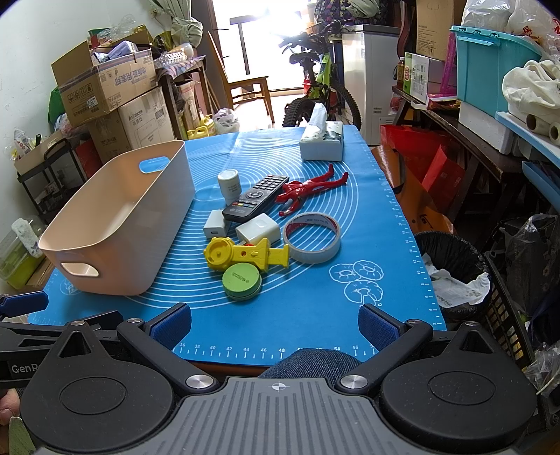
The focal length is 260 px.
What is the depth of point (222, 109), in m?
1.912
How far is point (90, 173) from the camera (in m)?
1.063
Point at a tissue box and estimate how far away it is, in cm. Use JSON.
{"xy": [322, 144], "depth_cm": 52.6}
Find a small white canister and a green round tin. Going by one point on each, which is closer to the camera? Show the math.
Small white canister: at (229, 186), depth ≈ 43.8 cm
Green round tin: at (242, 281), depth ≈ 32.0 cm
Compare the depths: 32.0 < 43.8
Answer: green round tin
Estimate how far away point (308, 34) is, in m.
1.139
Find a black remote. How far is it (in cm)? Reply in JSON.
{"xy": [257, 203], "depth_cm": 41.3}
